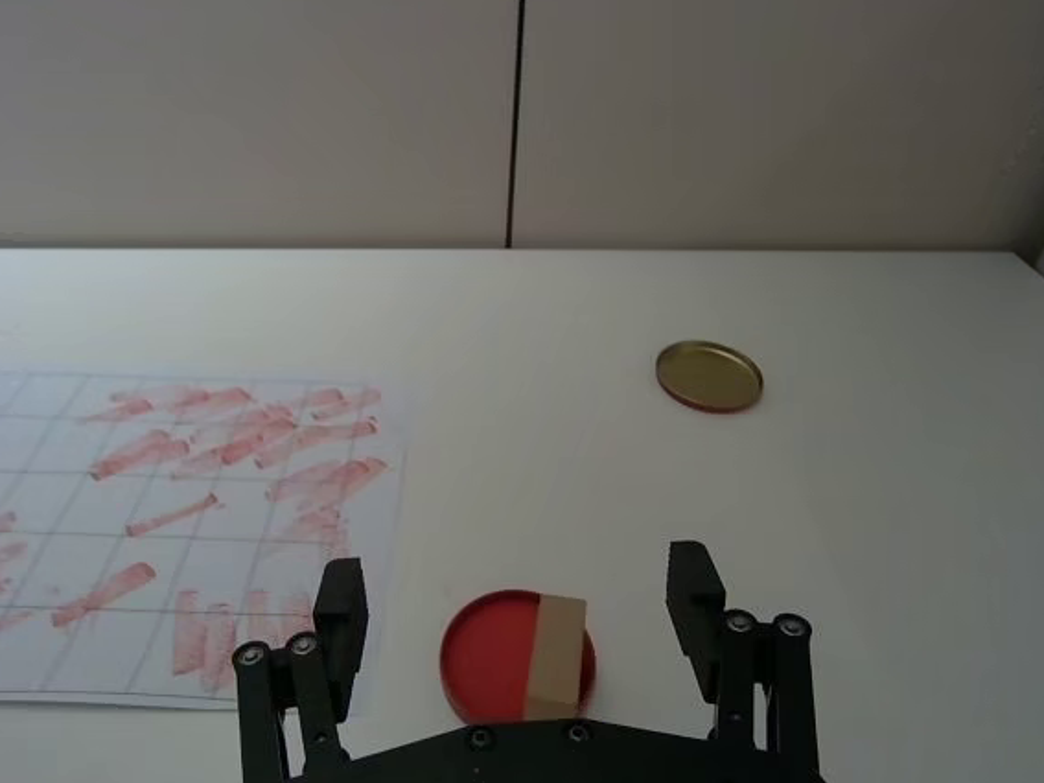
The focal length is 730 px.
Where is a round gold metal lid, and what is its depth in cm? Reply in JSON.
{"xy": [709, 376], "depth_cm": 44.8}
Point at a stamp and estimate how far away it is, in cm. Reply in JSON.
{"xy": [553, 656], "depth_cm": 25.4}
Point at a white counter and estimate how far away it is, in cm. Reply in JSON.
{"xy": [866, 535], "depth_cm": 36.2}
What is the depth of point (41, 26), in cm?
44.3
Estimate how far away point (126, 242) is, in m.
0.538
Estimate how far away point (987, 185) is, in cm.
55.7
